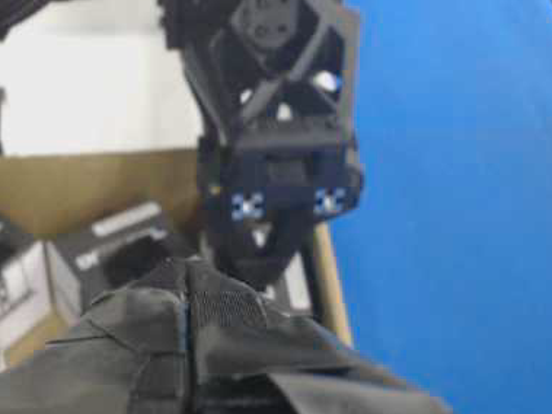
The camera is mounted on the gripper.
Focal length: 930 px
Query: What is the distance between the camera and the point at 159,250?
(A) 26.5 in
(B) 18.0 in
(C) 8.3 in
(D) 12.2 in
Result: (B)
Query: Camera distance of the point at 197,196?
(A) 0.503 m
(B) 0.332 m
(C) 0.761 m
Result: (A)
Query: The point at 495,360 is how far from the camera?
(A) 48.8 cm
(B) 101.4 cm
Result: (A)
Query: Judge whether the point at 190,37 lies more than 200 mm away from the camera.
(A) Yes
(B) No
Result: (A)
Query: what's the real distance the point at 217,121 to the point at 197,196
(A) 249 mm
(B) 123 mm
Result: (B)
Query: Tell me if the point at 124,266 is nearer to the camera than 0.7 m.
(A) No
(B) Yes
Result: (B)
